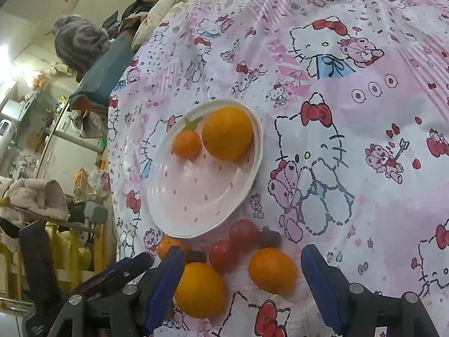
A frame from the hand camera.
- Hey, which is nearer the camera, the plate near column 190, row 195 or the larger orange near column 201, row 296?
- I'd say the larger orange.
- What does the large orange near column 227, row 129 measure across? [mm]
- Looks like 59 mm.
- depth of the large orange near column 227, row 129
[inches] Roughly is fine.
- Its depth is about 8 in.
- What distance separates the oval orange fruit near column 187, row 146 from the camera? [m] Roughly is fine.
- I'd estimate 0.28 m.
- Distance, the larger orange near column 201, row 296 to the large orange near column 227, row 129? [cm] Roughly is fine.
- Looks like 17 cm.
